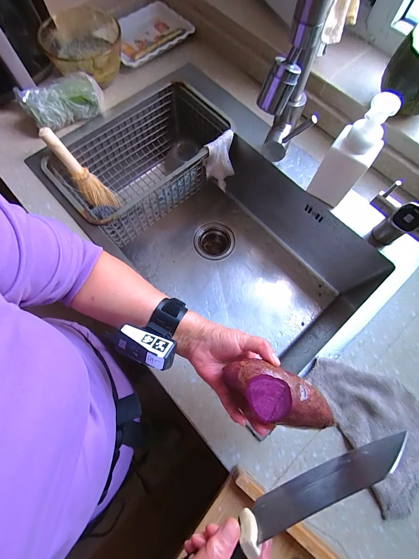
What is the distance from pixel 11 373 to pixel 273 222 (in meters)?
0.604

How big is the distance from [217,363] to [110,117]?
0.578m

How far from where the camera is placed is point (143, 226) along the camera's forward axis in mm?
587

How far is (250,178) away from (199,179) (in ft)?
0.426

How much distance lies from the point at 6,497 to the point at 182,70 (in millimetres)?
793

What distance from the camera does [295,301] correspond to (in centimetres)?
63.8

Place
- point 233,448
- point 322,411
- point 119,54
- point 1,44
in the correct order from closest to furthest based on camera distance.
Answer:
point 322,411, point 233,448, point 1,44, point 119,54

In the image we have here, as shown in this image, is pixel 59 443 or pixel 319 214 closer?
pixel 59 443

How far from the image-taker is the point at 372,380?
1.262 ft

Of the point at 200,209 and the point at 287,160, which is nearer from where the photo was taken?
the point at 287,160

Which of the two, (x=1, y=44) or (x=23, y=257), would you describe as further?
(x=1, y=44)

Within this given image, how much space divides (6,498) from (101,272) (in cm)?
21.0

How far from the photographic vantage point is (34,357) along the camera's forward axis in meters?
0.200

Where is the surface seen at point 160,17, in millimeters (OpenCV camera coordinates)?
(-125, -672, 656)

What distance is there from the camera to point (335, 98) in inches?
20.51

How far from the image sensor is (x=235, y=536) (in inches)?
8.58

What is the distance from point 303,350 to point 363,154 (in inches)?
15.47

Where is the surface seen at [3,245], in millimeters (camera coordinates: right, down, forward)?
(-157, -26, 195)

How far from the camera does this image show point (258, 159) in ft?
1.894

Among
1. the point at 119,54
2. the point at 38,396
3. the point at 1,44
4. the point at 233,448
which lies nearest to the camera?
the point at 38,396

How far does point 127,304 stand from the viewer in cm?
31.3

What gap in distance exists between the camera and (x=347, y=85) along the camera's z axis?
50.1 cm

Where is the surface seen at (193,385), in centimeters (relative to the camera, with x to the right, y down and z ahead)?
(-2.5, 16.3, 39.3)
